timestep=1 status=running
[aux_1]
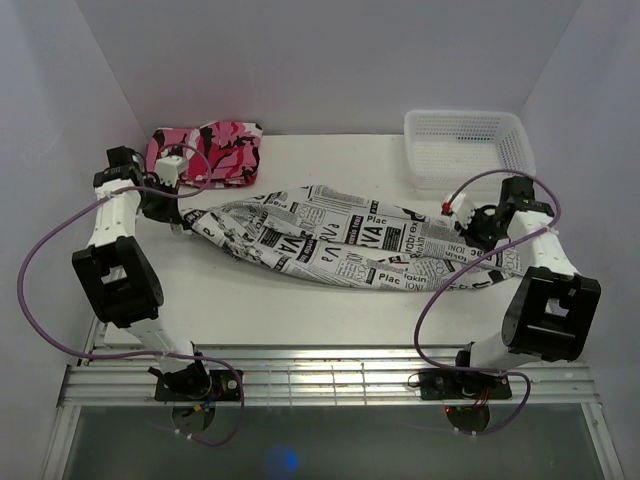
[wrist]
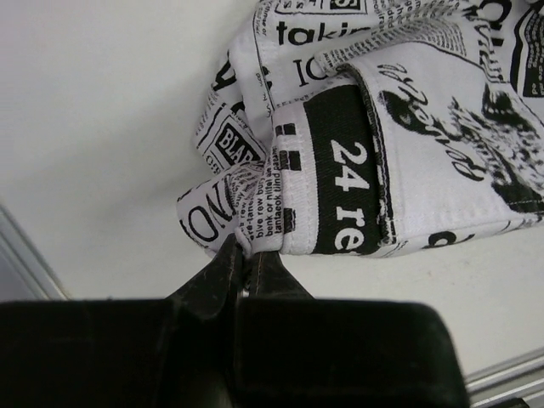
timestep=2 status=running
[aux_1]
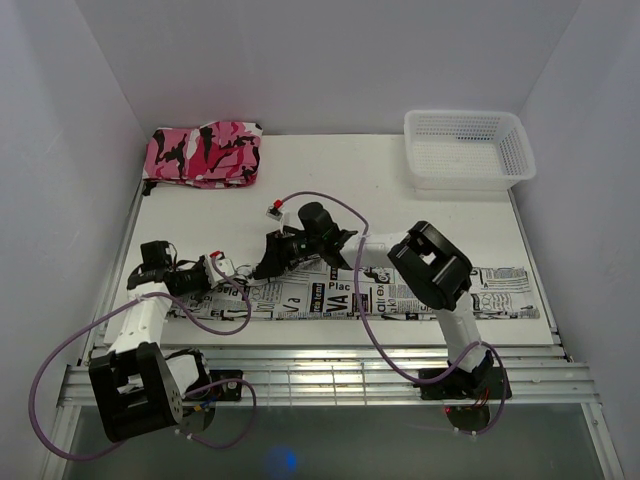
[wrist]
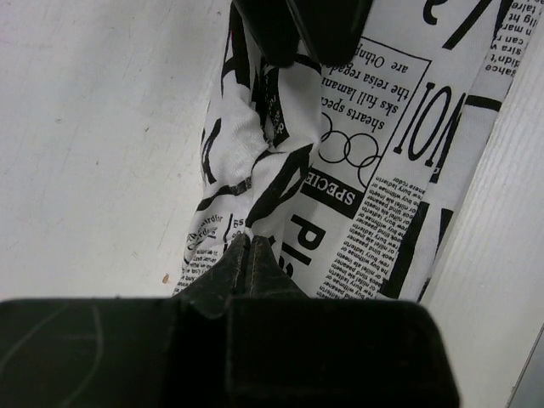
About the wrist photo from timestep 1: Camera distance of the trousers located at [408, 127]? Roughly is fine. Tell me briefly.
I'd estimate 15 cm.

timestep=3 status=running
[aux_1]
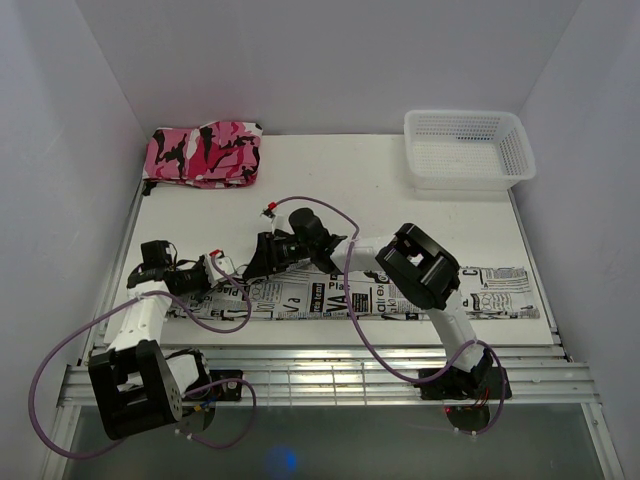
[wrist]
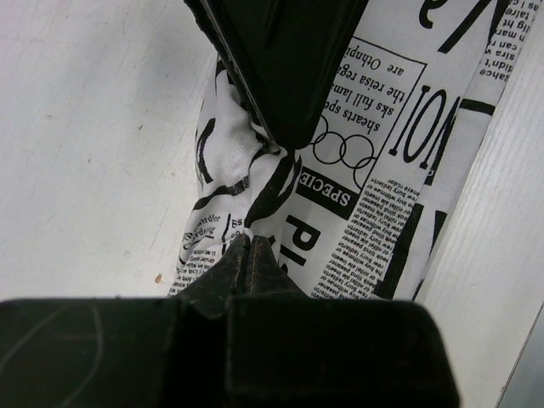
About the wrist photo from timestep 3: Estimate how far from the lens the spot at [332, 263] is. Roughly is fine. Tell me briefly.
19 cm or so.

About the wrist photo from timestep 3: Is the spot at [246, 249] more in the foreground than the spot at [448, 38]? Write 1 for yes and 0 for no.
1

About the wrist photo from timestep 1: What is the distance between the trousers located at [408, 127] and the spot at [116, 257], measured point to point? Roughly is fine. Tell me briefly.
About 23 cm, straight-line.

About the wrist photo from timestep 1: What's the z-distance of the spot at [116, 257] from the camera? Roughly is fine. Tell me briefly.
The spot at [116, 257] sits about 27 cm away.

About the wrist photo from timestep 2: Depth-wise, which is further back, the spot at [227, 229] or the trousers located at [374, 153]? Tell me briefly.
The trousers located at [374, 153] are more distant.

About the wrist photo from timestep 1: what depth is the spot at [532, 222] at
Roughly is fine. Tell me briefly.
16 cm, roughly.

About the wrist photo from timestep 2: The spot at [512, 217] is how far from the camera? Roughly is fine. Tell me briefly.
That's 17 cm.

